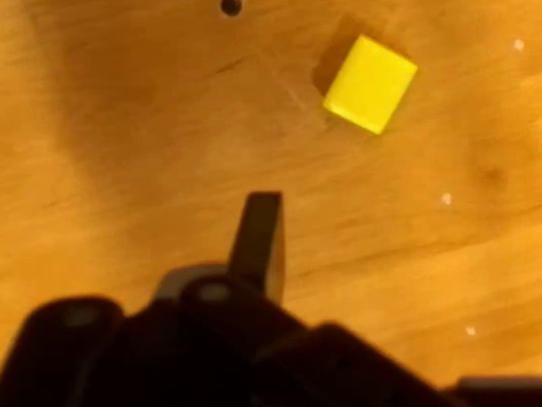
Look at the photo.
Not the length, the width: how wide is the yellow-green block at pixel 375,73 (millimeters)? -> 29 millimeters.
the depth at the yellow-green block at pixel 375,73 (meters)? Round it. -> 0.30 meters.
